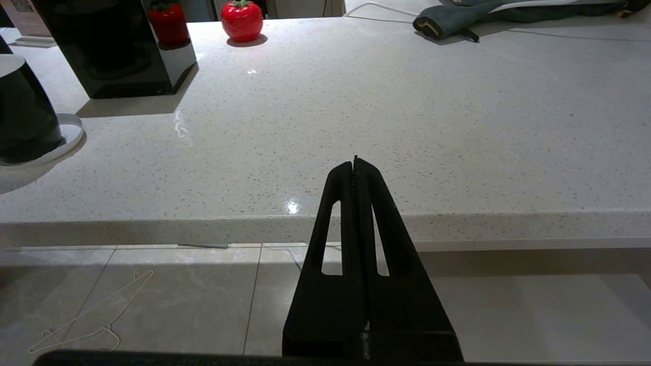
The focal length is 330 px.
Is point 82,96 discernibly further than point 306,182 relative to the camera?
Yes

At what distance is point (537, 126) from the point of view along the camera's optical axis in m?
0.364

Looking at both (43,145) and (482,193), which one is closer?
(482,193)

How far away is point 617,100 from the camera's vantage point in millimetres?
394

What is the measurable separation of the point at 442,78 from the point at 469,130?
120mm

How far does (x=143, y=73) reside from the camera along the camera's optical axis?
1.472 ft

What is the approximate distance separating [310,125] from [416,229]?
0.567ft

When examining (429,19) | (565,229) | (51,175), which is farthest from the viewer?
(429,19)

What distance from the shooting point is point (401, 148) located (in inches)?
13.56

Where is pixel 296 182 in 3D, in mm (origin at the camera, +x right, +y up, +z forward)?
(-30, -1, 315)

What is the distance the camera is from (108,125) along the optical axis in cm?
40.9

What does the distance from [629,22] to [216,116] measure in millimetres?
684

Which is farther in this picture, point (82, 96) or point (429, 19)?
point (429, 19)

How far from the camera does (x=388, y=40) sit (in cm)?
55.1

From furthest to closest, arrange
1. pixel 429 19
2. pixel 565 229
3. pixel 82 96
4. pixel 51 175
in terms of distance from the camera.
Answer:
1. pixel 429 19
2. pixel 82 96
3. pixel 51 175
4. pixel 565 229

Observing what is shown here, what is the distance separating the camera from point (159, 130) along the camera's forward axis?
39.4 cm

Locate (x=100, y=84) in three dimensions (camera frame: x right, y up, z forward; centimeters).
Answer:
(-32.4, 13.7, 46.2)

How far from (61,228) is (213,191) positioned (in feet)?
0.454

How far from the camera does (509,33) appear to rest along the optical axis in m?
0.540

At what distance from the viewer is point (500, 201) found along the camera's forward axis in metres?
0.291

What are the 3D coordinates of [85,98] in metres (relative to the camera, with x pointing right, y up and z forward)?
(-0.349, 0.119, 0.466)

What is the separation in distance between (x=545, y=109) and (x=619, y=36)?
0.888 feet

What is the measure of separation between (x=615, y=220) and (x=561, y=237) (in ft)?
0.142
